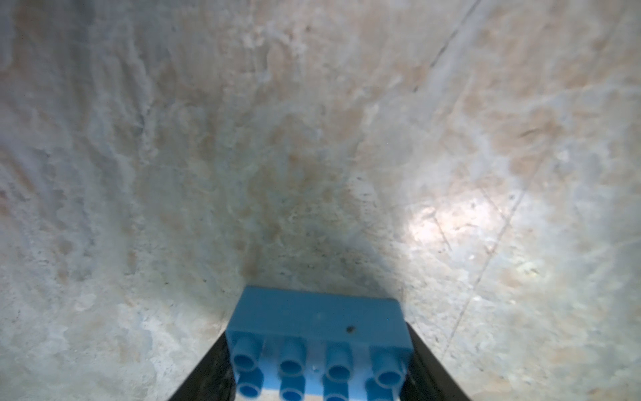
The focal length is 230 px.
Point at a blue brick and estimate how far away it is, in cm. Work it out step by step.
Location: (328, 346)
Endpoints: (227, 340), (411, 357)
Apparent size = √((411 − 227)² + (357 − 340)²) = 185 px
Actual size ≈ 6.3 cm
Depth = focal length × actual size / apparent size = 230 × 6.3 / 185 = 7.8 cm
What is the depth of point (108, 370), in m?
0.130
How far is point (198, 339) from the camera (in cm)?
11.1
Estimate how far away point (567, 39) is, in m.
0.054
